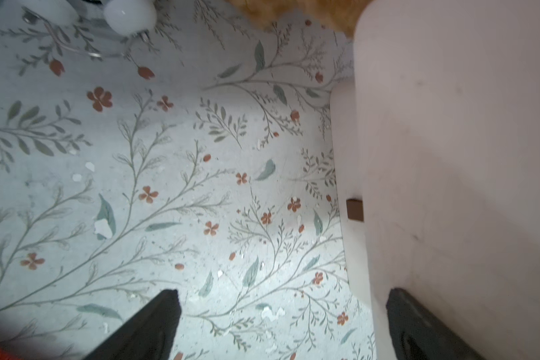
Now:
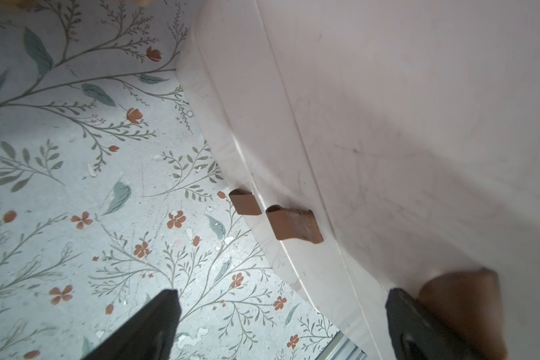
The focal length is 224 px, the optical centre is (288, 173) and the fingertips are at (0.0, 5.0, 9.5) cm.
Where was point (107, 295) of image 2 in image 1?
[235, 244]
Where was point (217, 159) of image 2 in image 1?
[335, 167]
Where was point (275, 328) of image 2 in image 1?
[332, 341]
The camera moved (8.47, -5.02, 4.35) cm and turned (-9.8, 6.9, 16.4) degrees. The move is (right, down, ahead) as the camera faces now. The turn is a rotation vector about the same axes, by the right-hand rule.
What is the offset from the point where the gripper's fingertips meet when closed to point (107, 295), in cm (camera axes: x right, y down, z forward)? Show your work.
In image 1: (235, 244)
Lens distortion: small
Corrected for the turn = (235, 244) rotated by (9.8, -6.9, -16.4) degrees = (226, 221)
Disparity in x = 226 - 107 = 119 px
Pixels from centre = 226 - 288 = -62 px
Depth = (focal length * move right - pixels from centre * move ahead) / disparity = (224 * 8.47 - (-62) * 4.35) / 119 = (1897.28 - (-269.7)) / 119 = 2166.98 / 119 = 18.2 cm
Right of the camera ~ -14.7 cm
Down from the camera ~ 9.3 cm
Offset = (right, down, depth) - fingertips = (-14.7, 9.3, 18.2) - (0.0, 5.0, 9.5) = (-14.7, 4.3, 8.7) cm
Would closing now pinch that exact spot? no
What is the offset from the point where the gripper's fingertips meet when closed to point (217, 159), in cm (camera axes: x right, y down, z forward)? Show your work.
In image 1: (335, 167)
Lens distortion: small
Corrected for the turn = (335, 167) rotated by (9.8, -6.9, -16.4) degrees = (299, 120)
Disparity in x = 299 - 217 = 82 px
Pixels from centre = 299 - 288 = 11 px
Depth = (focal length * move right - pixels from centre * move ahead) / disparity = (224 * 8.47 - 11 * 4.35) / 82 = (1897.28 - 47.85) / 82 = 1849.43 / 82 = 22.6 cm
Right of the camera = (x - centre x) * depth / focal length = (217 - 288) * 22.6 / 224 = -7.2 cm
Down from the camera = (y - centre y) * depth / focal length = (159 - 173) * 22.6 / 224 = -1.4 cm
Offset = (right, down, depth) - fingertips = (-7.2, -1.4, 22.6) - (0.0, 5.0, 9.5) = (-7.2, -6.4, 13.1) cm
Would closing now pinch that exact spot? no
